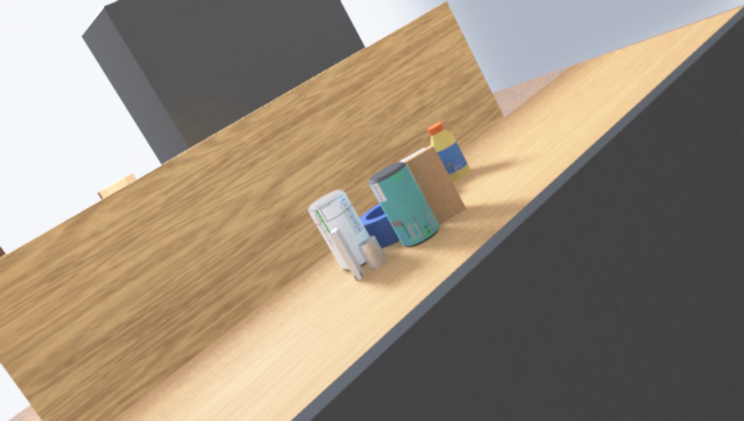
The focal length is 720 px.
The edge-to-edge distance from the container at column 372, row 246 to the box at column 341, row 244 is 1.1 cm.
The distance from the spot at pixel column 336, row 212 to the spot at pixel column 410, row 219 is 12.2 cm.
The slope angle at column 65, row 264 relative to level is 90°.
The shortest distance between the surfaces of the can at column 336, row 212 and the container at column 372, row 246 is 2.8 cm.
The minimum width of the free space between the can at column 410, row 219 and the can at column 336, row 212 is 5.3 cm.
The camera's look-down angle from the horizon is 12°.
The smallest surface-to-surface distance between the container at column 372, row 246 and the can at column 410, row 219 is 3.4 cm.
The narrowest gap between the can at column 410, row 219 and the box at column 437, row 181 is 0.5 cm.
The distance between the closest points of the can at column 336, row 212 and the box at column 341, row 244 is 3.3 cm.
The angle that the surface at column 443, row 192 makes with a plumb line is 0°.
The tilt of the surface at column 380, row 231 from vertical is 0°.
